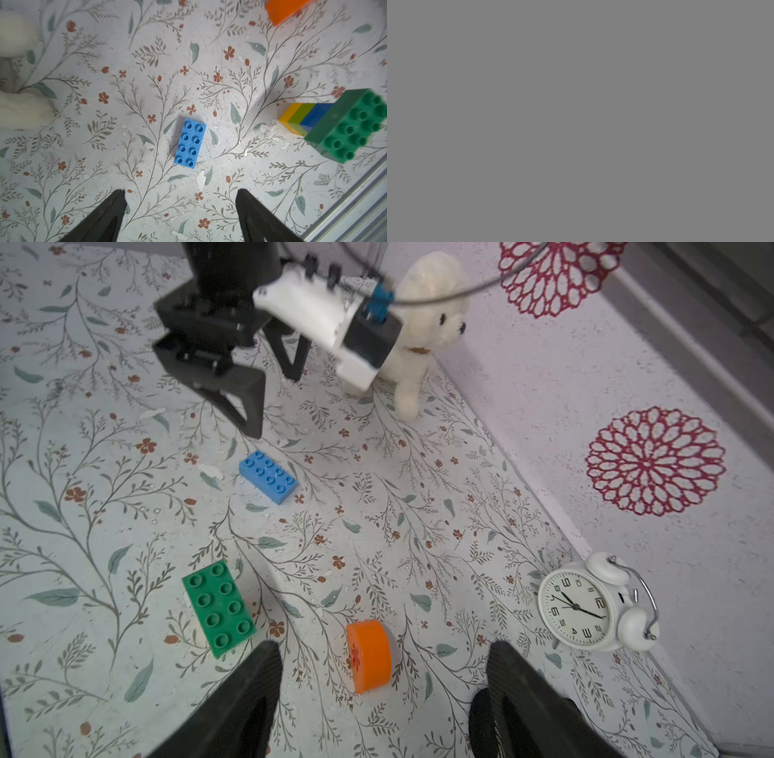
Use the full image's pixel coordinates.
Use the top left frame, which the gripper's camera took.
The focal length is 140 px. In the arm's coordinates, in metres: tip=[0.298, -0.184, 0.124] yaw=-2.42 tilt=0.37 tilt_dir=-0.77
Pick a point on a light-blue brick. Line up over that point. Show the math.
Light-blue brick: at (190, 142)
Going straight down, the gripper lands at: (186, 150)
Gap right in the image ≈ 0.005 m
Gap up in the image ≈ 0.010 m
Image right, in the arm's axes = (cos(yaw), sin(yaw)) = (cos(-2.42), sin(-2.42)) = (-0.751, -0.661)
Image up, in the arm's axes = (-sin(yaw), cos(yaw)) = (0.661, -0.751)
Move = gap right × image right + gap up × image up = 0.005 × (-0.751, -0.661) + 0.010 × (0.661, -0.751) = (0.003, -0.011) m
Target = tip + move = (0.298, -0.184) + (0.003, -0.011) = (0.301, -0.195) m
Length of the move = √(0.003² + (-0.011)²) = 0.011 m
Already lined up (within 0.02 m)? 0.011 < 0.02, so yes
